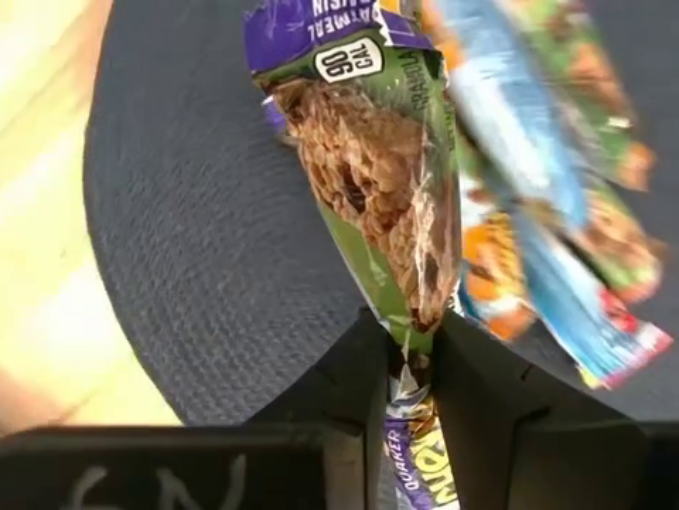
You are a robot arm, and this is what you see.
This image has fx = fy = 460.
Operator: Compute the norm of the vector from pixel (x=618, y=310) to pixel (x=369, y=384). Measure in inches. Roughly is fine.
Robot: Around 7 in, point to point.
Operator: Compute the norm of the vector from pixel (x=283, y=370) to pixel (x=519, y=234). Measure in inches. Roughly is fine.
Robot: Around 5 in, point to point.
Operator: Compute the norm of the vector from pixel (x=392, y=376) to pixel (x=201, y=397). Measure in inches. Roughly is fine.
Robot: Around 6 in, point to point.
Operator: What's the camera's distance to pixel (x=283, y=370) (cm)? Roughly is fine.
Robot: Pixel (x=283, y=370) sits about 21 cm away.
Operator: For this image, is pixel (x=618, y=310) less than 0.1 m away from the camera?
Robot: No
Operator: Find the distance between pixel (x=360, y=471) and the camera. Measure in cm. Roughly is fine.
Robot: Around 5 cm.
